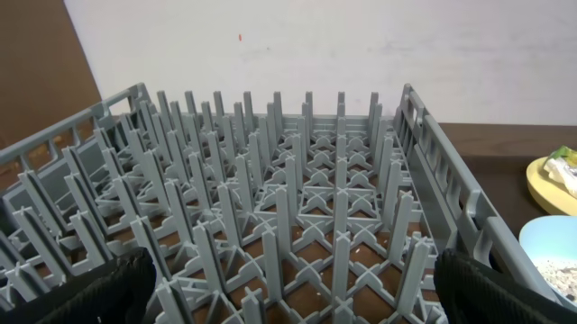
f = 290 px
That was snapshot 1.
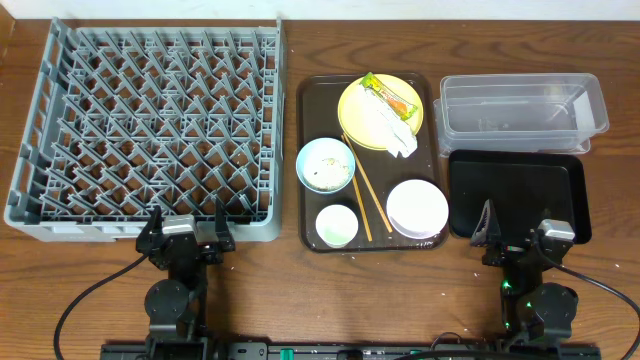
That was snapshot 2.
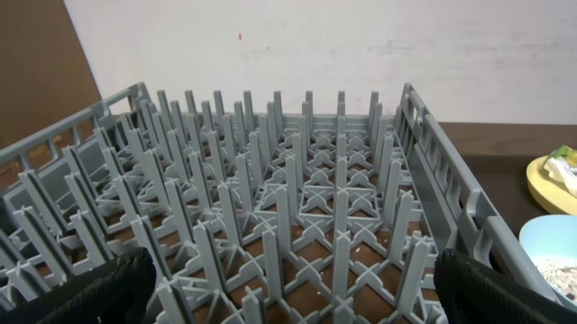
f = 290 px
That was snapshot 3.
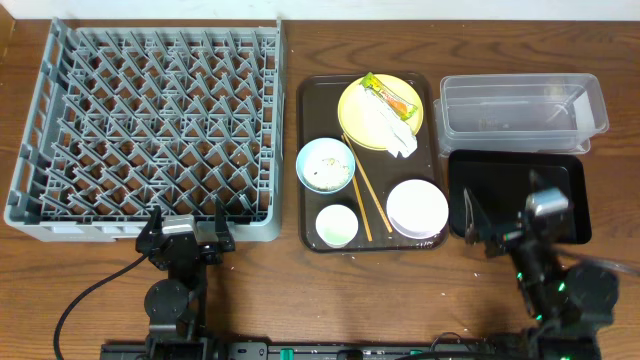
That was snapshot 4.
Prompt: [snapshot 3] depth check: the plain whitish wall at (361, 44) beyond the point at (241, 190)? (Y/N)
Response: Y

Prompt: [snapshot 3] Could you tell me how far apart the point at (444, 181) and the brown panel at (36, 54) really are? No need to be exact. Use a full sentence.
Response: A string stretched from the point at (444, 181) to the brown panel at (36, 54) would measure 68 cm.

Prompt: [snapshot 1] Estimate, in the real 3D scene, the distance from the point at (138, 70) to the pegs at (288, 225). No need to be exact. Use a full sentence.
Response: A string stretched from the point at (138, 70) to the pegs at (288, 225) would measure 53 cm.

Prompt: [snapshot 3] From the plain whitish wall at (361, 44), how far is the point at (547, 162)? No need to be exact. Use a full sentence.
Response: Measured point to point, the plain whitish wall at (361, 44) and the point at (547, 162) are 34 cm apart.

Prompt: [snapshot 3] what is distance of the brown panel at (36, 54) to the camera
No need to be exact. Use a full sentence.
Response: The distance between the lens and the brown panel at (36, 54) is 51 cm.

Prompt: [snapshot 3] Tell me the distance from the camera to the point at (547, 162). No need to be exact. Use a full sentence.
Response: Looking through the camera, the point at (547, 162) is about 38 cm away.

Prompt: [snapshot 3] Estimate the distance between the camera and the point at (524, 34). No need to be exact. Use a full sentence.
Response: From the lens, the point at (524, 34) is about 49 cm away.

